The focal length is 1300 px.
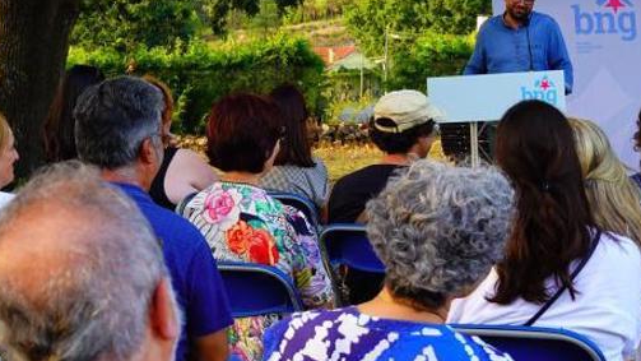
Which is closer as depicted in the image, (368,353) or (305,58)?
(368,353)

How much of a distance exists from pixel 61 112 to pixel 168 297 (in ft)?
11.7

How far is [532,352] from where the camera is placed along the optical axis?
123 inches

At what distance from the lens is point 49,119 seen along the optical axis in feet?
16.5

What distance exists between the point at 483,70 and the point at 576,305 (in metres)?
5.97

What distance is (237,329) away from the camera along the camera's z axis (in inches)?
163

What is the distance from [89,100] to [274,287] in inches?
36.8

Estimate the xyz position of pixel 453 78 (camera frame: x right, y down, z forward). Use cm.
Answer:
(70, -54, 697)

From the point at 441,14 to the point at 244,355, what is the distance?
65.2 m

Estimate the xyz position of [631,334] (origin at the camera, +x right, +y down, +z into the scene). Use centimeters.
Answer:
(80, 40, 337)

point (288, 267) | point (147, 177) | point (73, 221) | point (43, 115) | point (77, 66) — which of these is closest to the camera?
point (73, 221)

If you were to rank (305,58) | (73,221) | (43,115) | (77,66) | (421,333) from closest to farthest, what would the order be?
1. (73,221)
2. (421,333)
3. (77,66)
4. (43,115)
5. (305,58)

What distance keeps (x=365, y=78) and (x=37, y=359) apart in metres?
31.1

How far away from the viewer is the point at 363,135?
24.5 metres

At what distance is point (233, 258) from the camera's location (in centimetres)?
417

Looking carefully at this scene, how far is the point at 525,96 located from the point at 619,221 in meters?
3.65

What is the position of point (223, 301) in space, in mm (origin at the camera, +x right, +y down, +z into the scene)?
(-228, 286, 3050)

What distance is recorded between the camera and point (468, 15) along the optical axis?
6660 cm

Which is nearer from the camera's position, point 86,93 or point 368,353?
point 368,353

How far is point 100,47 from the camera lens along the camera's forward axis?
104ft

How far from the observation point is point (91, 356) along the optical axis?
1421mm

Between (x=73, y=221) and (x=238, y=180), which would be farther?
(x=238, y=180)

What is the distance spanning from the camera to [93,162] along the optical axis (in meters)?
3.30
